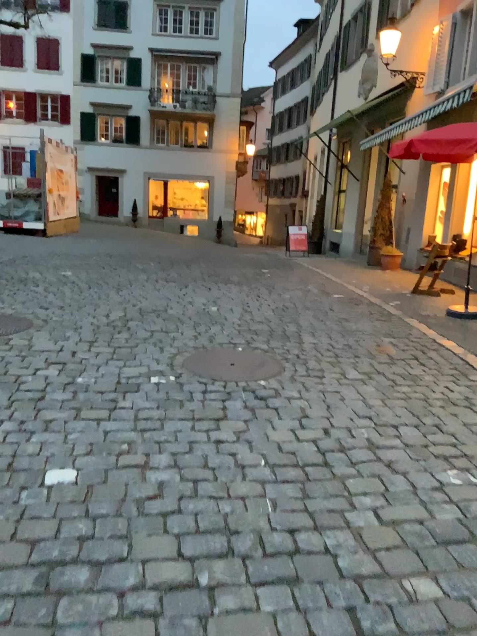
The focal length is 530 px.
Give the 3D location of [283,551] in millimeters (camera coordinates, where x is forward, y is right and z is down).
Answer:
(2014, 174, 918)

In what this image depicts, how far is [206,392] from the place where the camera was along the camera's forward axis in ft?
11.5

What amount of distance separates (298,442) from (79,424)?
1.21 metres

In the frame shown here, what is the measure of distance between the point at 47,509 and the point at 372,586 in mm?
1295

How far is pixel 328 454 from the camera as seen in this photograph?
2775 millimetres

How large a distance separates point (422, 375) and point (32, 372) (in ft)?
9.43

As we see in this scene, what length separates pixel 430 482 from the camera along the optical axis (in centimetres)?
253

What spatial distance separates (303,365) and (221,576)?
240 centimetres

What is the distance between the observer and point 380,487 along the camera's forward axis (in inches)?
97.9

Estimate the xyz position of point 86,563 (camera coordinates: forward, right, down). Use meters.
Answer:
(1.86, -0.53, 0.89)

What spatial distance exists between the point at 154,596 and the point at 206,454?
0.99 metres

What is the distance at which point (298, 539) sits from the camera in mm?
2092

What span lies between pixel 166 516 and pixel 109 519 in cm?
23

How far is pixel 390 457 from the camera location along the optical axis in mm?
2764

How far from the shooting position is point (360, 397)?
3.56 metres

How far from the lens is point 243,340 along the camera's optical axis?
4.66 meters

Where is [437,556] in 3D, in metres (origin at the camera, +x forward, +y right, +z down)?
(2.02, 0.76, 0.94)

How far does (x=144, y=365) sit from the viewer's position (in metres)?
3.89
